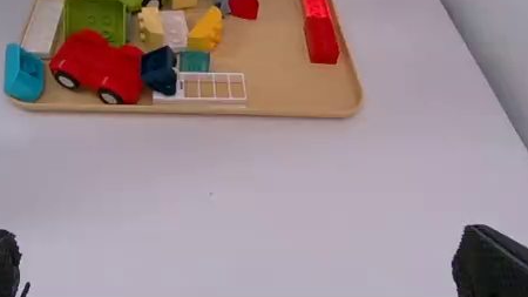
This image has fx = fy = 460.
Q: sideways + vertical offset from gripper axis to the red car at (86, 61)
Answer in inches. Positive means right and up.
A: [-6.0, -4.2]
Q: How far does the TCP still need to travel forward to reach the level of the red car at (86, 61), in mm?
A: 351
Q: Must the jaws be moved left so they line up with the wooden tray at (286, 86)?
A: no
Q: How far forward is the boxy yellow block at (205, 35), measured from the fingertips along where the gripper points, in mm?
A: 417
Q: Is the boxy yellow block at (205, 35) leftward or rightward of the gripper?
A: left
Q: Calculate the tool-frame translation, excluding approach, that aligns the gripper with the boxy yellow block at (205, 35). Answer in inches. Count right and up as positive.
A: [-1.5, -4.0]
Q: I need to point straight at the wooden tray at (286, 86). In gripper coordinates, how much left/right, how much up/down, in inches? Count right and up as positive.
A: [2.1, -6.1]
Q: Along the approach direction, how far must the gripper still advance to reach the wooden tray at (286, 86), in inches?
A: 15.6
